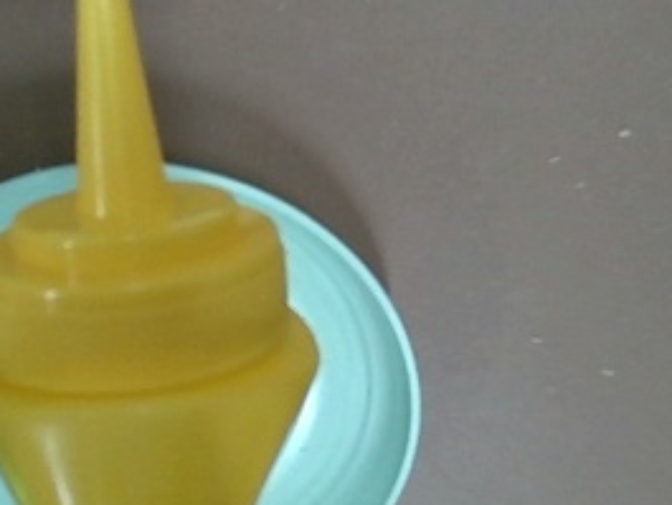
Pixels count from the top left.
[request] Let me know the depth of the spot at 526,166. Report lengths in metres. Digits only.
[reply] 0.337
[request] Answer this for the image: the spot at 270,333 closer to the camera than the spot at 389,310?
[reply] yes
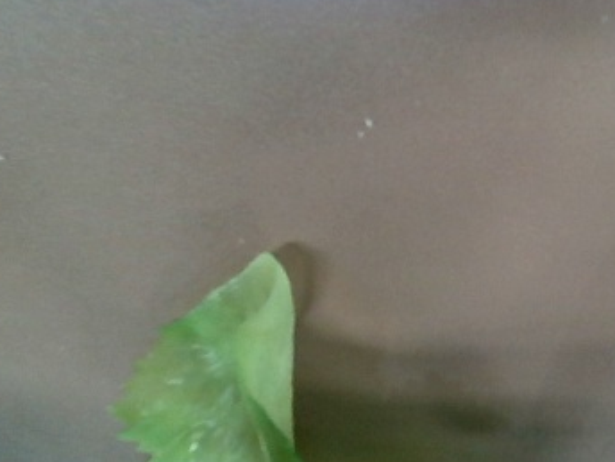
[request] Let me know the depth of the spot at 217,446. Report lengths in metres. Digits only.
[reply] 0.154
[request] Answer this for the image: the spot at 210,385 closer to the camera than the spot at 362,101?
[reply] no
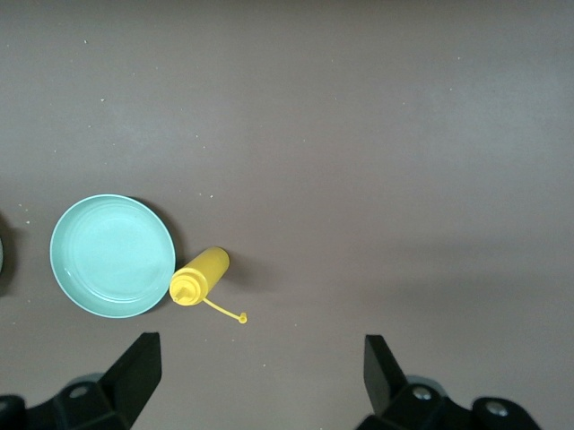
[request] Let me know the depth of the spot at 213,14. Report lengths in metres. Digits only.
[reply] 0.512
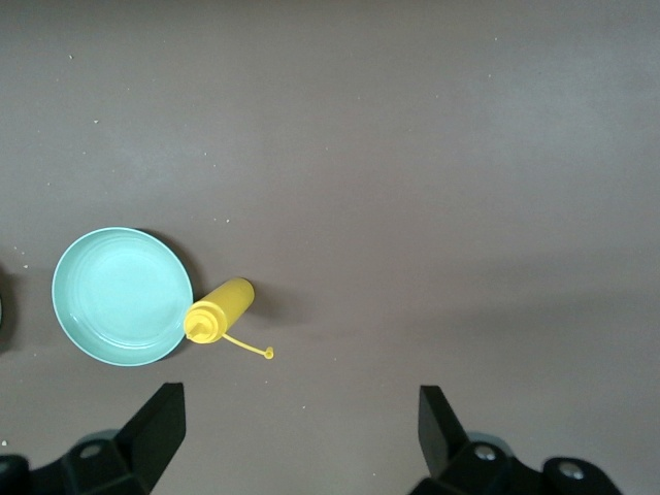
[request] Let me know the depth of the spot at 76,207. Report lengths in metres. Digits only.
[reply] 0.559
